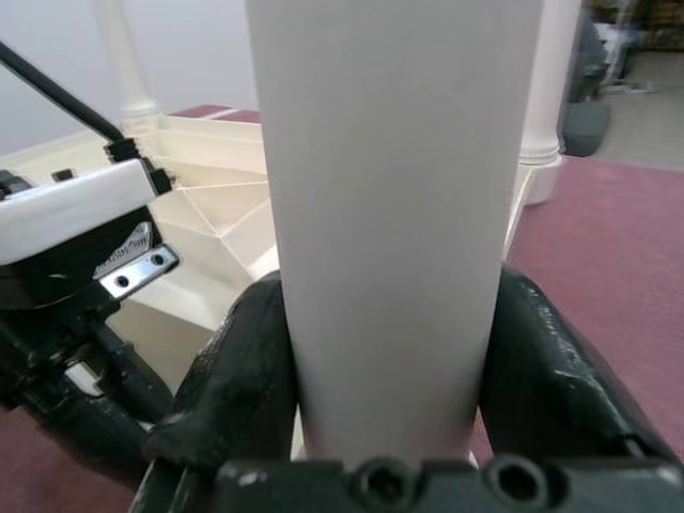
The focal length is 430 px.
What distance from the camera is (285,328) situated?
0.241 ft

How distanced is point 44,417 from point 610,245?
14.27 inches

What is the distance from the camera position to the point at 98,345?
14.9 cm

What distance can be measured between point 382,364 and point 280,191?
0.030 m

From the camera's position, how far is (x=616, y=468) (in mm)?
57

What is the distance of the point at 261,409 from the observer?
2.43 inches

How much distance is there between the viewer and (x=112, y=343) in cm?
15.2

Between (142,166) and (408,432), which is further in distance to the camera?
(142,166)

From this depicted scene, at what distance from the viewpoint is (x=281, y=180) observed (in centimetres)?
6.3

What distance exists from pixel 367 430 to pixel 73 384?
11.7 cm

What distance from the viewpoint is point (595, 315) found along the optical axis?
0.266 metres

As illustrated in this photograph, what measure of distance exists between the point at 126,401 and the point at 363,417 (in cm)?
11.7

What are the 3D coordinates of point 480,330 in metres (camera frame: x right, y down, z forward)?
(0.022, 0.013, 0.069)

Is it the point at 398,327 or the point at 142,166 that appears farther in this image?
the point at 142,166

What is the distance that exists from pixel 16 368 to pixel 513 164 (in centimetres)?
15.2

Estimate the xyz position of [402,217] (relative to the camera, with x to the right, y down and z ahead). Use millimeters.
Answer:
(8, -5, 57)

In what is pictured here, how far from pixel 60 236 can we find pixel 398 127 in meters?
0.112

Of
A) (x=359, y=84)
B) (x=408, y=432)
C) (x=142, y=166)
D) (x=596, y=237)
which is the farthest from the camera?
(x=596, y=237)

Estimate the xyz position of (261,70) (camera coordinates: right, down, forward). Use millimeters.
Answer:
(-11, -26, 61)

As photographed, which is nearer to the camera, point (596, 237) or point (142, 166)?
point (142, 166)

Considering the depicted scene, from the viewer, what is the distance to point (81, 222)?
12.6cm

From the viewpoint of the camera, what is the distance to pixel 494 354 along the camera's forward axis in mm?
73

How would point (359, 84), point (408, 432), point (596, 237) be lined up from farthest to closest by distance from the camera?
point (596, 237)
point (408, 432)
point (359, 84)
